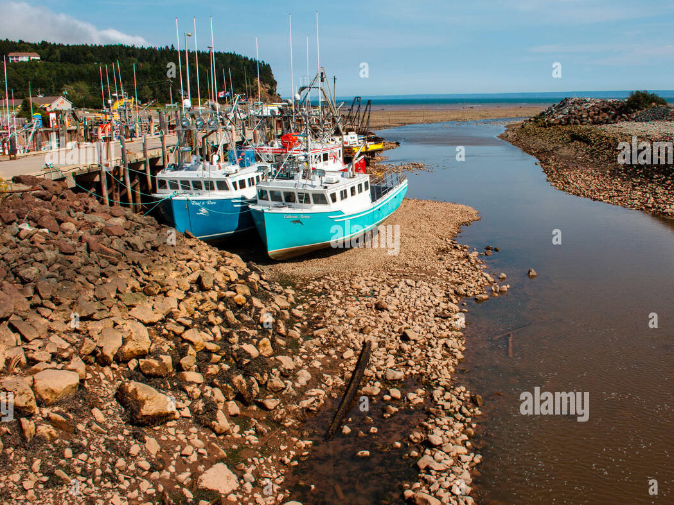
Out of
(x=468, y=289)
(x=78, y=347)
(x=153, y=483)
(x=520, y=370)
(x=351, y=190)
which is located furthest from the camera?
(x=351, y=190)

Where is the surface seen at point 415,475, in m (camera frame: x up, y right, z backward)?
(-4.20, 1.48, -9.55)

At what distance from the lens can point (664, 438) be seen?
34.4 ft

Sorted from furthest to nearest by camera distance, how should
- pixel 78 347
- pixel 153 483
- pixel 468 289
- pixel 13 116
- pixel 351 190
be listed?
pixel 13 116 → pixel 351 190 → pixel 468 289 → pixel 78 347 → pixel 153 483

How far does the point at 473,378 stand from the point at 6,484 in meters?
9.79

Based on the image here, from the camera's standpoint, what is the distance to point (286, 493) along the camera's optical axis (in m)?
9.13

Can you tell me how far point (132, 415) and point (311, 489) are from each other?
3.63 m

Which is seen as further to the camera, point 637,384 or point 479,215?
point 479,215

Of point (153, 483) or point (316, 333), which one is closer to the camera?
point (153, 483)

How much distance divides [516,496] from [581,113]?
7373cm

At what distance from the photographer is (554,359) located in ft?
44.9

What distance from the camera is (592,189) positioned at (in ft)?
117

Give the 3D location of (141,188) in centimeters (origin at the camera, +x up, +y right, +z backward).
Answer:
(346, -1064, -2898)

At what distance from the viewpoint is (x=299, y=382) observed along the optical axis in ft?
40.7

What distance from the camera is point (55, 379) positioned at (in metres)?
9.57

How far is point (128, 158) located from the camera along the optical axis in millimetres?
28486

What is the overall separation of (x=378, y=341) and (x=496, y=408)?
3.93 m

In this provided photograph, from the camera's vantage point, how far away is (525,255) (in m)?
22.5

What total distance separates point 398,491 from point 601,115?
73.2 meters

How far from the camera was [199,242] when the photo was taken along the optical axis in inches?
704

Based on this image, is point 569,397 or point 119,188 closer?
point 569,397

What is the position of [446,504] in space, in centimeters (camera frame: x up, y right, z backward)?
(-439, 190, -875)

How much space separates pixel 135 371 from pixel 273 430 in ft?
10.3
